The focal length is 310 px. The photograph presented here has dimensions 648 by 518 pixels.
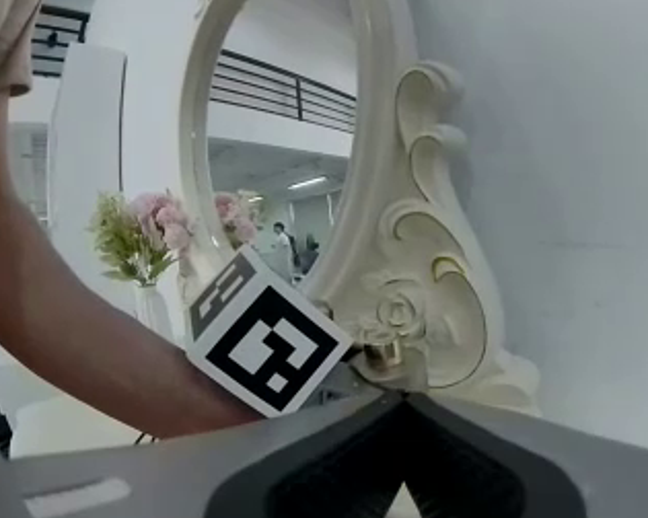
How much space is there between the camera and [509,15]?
0.713ft

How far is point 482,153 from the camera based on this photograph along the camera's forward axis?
261 millimetres

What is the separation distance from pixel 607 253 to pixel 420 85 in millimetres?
228

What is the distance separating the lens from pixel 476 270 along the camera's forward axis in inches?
9.53

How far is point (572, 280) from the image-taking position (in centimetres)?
22.2

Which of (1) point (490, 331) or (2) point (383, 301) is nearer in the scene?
(1) point (490, 331)

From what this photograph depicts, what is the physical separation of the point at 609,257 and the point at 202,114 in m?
0.718

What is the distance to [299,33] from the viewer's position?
0.416 meters

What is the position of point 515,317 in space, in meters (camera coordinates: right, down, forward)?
(0.183, 0.060, 0.262)

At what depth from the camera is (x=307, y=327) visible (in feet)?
0.559

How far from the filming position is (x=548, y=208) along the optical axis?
0.229 meters

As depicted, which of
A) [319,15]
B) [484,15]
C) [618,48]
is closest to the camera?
[618,48]

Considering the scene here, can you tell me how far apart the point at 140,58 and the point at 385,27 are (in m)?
1.141

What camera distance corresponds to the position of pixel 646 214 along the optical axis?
0.172 metres

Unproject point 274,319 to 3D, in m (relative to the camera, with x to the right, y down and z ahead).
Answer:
(-0.027, 0.032, 0.169)

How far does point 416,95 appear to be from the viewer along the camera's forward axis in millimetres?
251

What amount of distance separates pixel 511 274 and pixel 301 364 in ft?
0.702

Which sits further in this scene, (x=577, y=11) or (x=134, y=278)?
(x=134, y=278)

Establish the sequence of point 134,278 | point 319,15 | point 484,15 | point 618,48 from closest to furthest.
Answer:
point 618,48 → point 484,15 → point 319,15 → point 134,278

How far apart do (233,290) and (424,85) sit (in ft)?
0.746

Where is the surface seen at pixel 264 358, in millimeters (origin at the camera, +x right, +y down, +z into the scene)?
(-33, 53, 168)

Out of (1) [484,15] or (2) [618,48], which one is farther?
(1) [484,15]

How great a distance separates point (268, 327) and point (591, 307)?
271 mm
